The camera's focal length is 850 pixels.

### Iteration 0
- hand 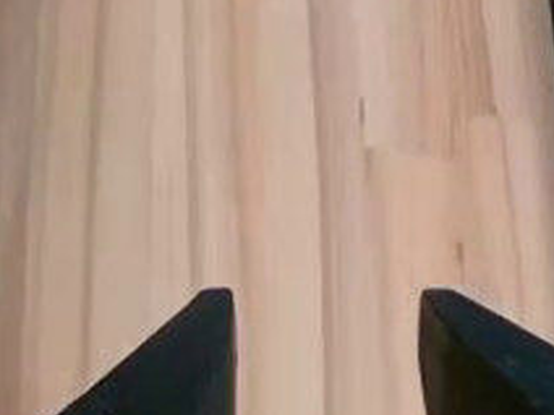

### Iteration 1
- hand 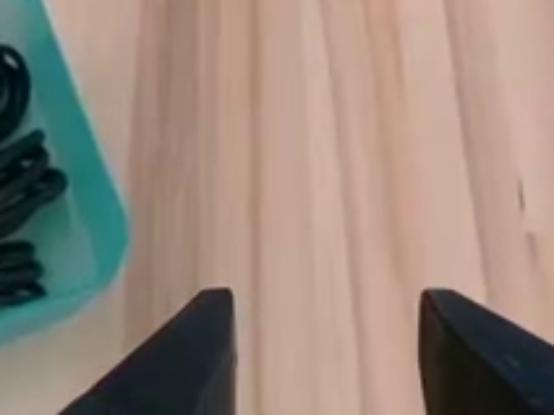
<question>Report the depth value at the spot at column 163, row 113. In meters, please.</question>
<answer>It's 0.344 m away.</answer>
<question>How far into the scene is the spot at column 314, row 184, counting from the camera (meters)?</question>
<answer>Close to 0.347 m.</answer>
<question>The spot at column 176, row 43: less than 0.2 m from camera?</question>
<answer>nope</answer>
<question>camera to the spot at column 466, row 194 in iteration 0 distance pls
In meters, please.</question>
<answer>Approximately 0.380 m.</answer>
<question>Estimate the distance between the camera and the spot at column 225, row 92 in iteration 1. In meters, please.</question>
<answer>About 0.352 m from the camera.</answer>
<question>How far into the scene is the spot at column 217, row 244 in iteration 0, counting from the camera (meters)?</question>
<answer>It's 0.334 m away.</answer>
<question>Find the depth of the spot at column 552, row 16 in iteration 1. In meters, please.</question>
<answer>Maybe 0.396 m.</answer>
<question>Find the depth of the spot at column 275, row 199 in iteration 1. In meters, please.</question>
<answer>The camera is 0.342 m from the spot at column 275, row 199 in iteration 1.</answer>
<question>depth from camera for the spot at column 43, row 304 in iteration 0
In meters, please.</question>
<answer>It's about 0.305 m away.</answer>
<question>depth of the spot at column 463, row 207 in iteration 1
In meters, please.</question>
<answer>About 0.357 m.</answer>
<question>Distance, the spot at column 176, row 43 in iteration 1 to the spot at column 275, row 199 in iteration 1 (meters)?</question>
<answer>Around 0.080 m.</answer>
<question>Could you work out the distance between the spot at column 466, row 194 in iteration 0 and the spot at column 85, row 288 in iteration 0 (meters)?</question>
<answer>About 0.174 m, straight-line.</answer>
